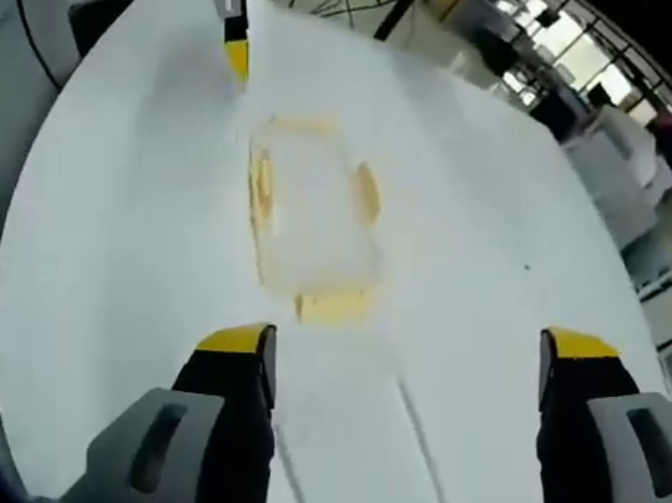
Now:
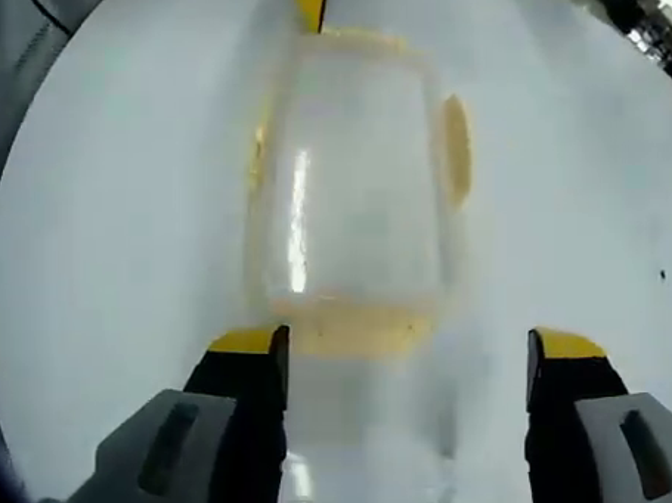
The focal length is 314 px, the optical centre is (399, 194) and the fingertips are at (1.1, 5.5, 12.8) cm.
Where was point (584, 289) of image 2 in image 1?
[468, 277]
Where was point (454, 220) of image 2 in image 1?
[372, 233]
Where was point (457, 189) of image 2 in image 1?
[371, 212]
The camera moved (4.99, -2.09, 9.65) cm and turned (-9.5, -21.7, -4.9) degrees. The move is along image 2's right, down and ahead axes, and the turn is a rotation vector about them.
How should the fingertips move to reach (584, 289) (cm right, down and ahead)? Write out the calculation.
In image 1: (468, 277)
Lens distortion: too large to triangulate
Estimated depth ≈ 18.6 cm
Right of the camera ≈ 13.0 cm
Down from the camera ≈ 6.7 cm
Offset = (right, down, depth) - fingertips = (13.0, 6.7, 18.6) - (1.1, 5.5, 12.8) = (11.9, 1.2, 5.8) cm
If I closed now, would that point be between the fingertips? no
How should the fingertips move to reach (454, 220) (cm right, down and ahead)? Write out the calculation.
In image 1: (372, 233)
Lens distortion: small
Without the rotation = (372, 233) rotated by (9.5, 21.7, 4.9) degrees = (493, 183)
Disparity in x = 493 - 454 = 39 px
Pixels from centre = 493 - 399 = 94 px
Depth = (focal length · move right - pixels from centre · move ahead) / disparity = (314 · 4.99 - 94 · 9.65) / 39 = (1566.86 - 907.1) / 39 = 659.76 / 39 = 16.9 cm
Right of the camera = (x - centre x) · depth / focal length = (454 - 399) · 16.9 / 314 = 3.0 cm
Down from the camera = (y - centre y) · depth / focal length = (220 - 194) · 16.9 / 314 = 1.4 cm
Offset = (right, down, depth) - fingertips = (3.0, 1.4, 16.9) - (1.1, 5.5, 12.8) = (1.9, -4.1, 4.1) cm
If I closed now, would that point be between the fingertips? no
